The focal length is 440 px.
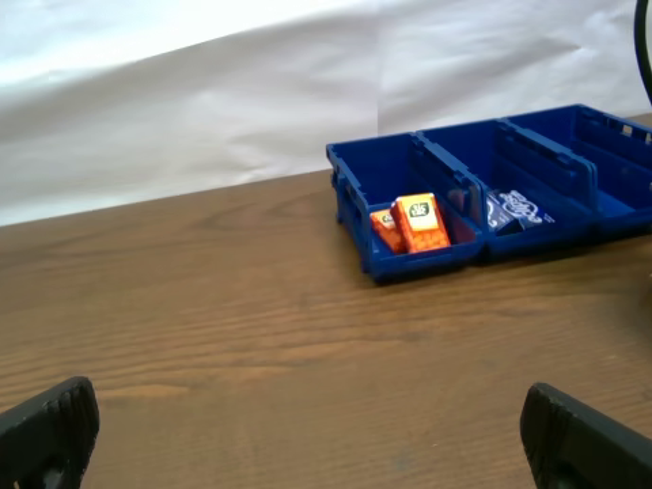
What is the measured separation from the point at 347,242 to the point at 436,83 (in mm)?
284

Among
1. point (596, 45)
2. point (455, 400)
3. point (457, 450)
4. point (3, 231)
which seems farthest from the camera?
point (596, 45)

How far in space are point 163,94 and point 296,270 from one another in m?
0.292

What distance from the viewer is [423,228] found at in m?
0.395

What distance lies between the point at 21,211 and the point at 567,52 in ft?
2.552

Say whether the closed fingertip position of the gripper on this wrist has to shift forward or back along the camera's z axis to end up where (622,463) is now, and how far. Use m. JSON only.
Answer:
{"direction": "back", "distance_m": 0.030}

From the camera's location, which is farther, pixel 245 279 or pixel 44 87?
pixel 44 87

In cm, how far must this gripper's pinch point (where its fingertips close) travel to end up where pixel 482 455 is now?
20.5

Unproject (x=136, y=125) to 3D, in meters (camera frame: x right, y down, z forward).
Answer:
(-0.241, -0.151, 0.545)

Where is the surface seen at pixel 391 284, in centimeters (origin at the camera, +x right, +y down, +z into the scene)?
(5.8, 3.6, 39.7)

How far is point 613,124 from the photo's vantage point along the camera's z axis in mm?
464

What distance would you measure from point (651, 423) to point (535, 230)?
169 millimetres

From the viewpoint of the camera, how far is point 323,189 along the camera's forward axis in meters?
0.579

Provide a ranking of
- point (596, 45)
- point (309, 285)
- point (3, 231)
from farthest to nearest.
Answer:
point (596, 45)
point (3, 231)
point (309, 285)

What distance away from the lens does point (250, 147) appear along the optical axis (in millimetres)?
592

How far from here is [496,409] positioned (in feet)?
0.924

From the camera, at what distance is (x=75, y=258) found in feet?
1.578

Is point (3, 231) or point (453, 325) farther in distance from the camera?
point (3, 231)

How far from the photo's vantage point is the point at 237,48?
524mm

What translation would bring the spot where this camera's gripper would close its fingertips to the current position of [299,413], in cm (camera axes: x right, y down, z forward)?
(-1.2, 7.6, 19.3)

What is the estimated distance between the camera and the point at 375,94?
590mm

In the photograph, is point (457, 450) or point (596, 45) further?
point (596, 45)

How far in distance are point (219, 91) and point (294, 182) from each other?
5.97 inches

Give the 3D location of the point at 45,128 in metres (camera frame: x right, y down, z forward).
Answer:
(-0.348, -0.144, 0.523)

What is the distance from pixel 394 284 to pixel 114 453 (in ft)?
0.827

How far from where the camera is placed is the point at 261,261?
17.62 inches

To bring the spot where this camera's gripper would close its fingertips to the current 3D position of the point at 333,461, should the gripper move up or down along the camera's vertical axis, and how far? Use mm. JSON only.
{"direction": "down", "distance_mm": 92}
